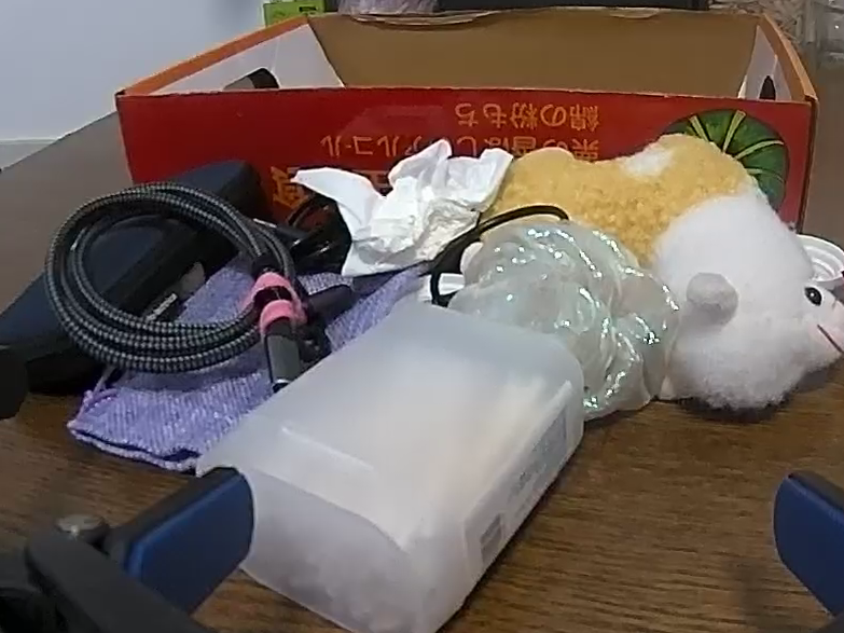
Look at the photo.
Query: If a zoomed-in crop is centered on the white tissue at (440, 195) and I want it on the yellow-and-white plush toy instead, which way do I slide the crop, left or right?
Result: Right.
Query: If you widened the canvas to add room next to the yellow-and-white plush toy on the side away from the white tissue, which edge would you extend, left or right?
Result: Right.
